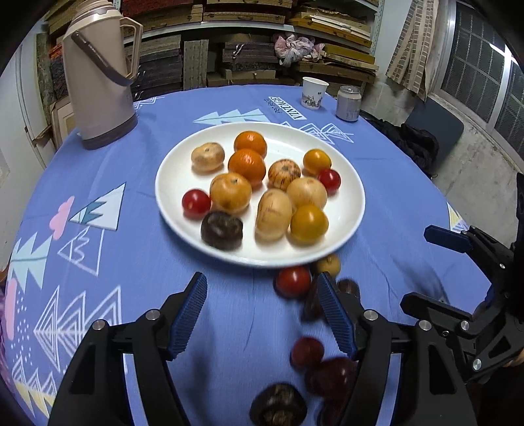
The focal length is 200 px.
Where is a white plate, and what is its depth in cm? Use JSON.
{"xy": [286, 142], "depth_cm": 31.3}
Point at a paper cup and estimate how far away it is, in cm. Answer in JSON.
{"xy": [313, 87], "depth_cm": 42.8}
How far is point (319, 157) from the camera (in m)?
0.252
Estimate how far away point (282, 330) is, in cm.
15.7
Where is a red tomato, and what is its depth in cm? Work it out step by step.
Position in the image: (195, 200)
Edges: (181, 203), (211, 203)
Span in pixels = 211 - 181 = 30 px
Actual span ≈ 3.0 cm
Distance from the camera = focal length · actual span / span in pixels = 200 · 3.0 / 30 = 20.0 cm
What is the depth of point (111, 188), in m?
0.242
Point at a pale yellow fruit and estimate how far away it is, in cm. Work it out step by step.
Position in the image: (275, 209)
Edges: (270, 240), (278, 189)
Span in pixels = √((278 - 270)² + (240 - 189)²) = 52 px
Actual span ≈ 4.9 cm
Distance from the camera = focal length · actual span / span in pixels = 200 · 4.9 / 52 = 18.8 cm
